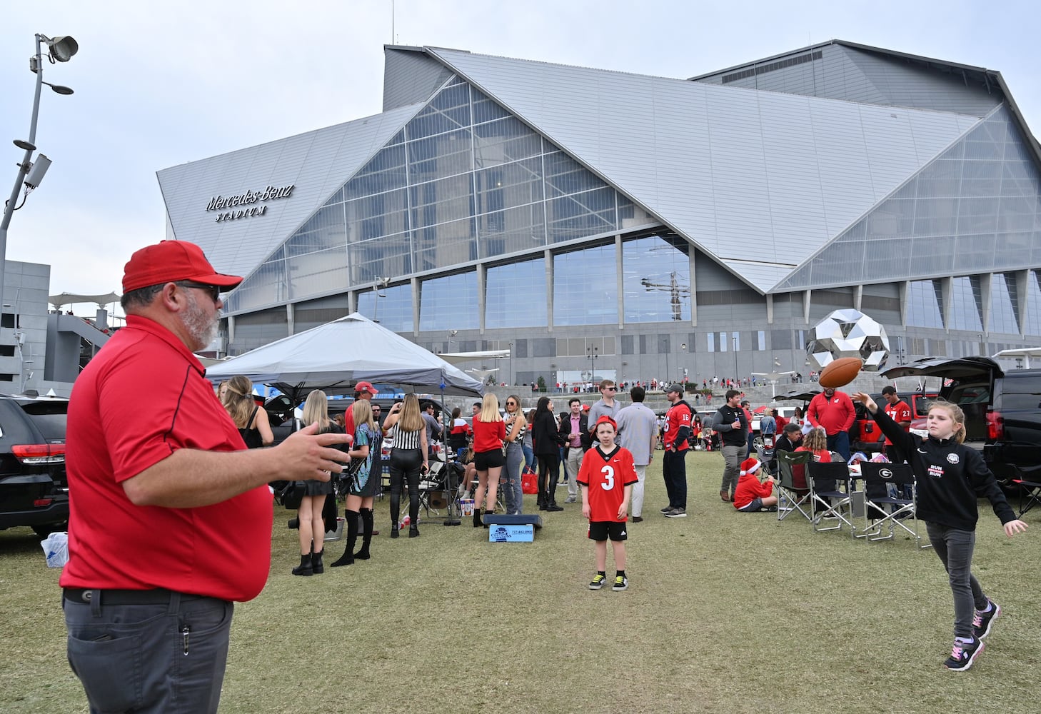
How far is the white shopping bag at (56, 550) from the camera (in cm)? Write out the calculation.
Endpoints: (54, 532), (54, 568)
True size ~ 23.1 cm
Apparent size = 568 - 532 = 36 px
Focal length ~ 730 px
Depth = focal length * true size / apparent size = 730 * 23.1 / 36 = 468.4 cm
